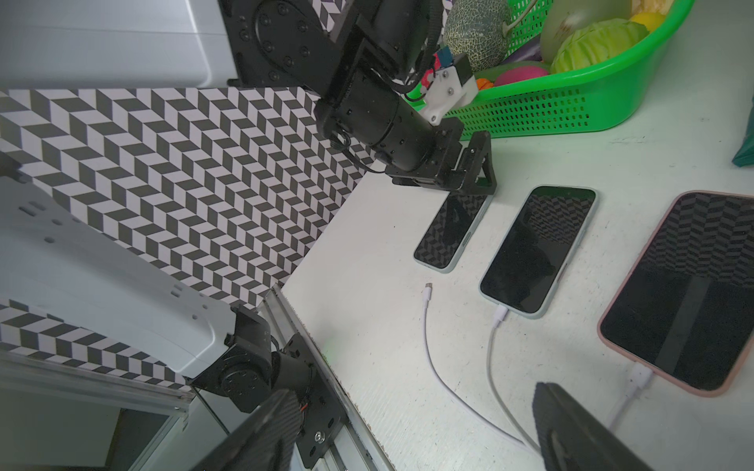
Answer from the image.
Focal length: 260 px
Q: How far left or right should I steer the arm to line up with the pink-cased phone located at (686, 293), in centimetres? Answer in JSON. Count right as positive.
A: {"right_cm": 22}
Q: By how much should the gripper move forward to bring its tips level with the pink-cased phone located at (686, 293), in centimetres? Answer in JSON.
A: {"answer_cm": 10}
